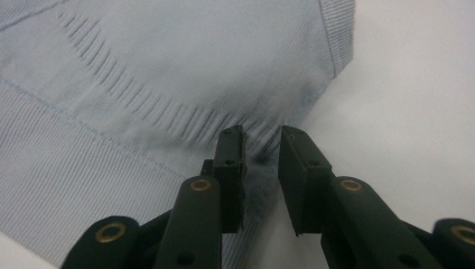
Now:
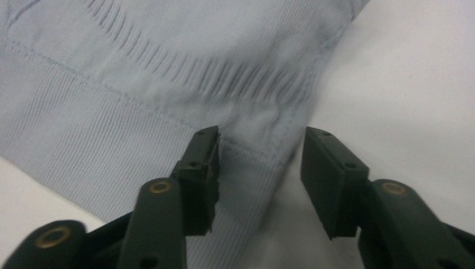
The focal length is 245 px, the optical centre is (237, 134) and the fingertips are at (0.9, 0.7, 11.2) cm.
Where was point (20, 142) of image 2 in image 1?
out of view
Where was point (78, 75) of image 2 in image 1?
[50, 108]
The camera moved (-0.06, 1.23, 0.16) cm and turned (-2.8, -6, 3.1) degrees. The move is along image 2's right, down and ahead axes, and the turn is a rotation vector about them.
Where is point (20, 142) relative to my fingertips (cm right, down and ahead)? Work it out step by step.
In image 1: out of view, so can't triangulate
Depth ~ 12.5 cm
Right of the camera = (x - centre x) * depth / focal length = (20 - 237) * 12.5 / 245 = -11.1 cm
Down from the camera = (y - centre y) * depth / focal length = (142 - 134) * 12.5 / 245 = 0.4 cm
From the fingertips = (right, down, depth) - fingertips = (-11.1, 0.4, 12.5) - (0.9, 0.7, 11.2) = (-12.0, -0.3, 1.3) cm
Between the fingers? no
